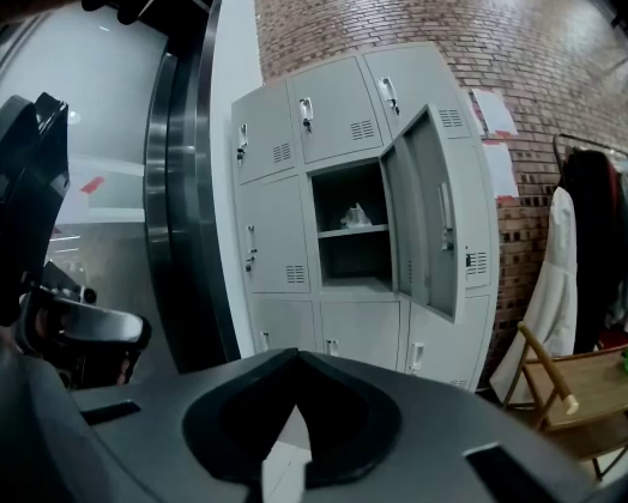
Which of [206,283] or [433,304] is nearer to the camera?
[433,304]

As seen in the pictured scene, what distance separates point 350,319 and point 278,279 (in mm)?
297

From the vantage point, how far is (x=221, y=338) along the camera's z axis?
1.871 ft

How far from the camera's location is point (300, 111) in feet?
1.900

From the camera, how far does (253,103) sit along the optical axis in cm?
63.9

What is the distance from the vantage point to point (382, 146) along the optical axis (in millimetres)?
506

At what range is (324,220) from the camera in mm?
852

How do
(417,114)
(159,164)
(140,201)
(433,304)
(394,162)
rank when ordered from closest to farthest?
(417,114) < (433,304) < (394,162) < (140,201) < (159,164)

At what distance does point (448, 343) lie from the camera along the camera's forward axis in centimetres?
47.7

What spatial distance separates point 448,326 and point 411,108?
0.692 meters

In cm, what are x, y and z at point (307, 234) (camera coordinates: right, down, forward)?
(-2.2, -5.9, 61.3)

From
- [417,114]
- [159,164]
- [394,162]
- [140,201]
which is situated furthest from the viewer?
[159,164]

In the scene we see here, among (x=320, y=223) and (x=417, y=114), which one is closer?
(x=417, y=114)

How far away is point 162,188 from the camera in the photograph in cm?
59.6

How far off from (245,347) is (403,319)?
2.143 ft

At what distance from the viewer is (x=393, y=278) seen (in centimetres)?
53.1

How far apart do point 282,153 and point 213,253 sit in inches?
17.40

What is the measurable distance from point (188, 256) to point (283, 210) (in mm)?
396

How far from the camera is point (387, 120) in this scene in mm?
490

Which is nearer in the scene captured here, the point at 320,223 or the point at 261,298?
the point at 261,298

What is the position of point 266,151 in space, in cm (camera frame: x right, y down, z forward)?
(-17.7, -38.9, 63.8)

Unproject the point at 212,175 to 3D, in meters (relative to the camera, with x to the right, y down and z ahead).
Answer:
(-0.400, -0.310, 0.635)

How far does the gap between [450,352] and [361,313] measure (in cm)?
33.5
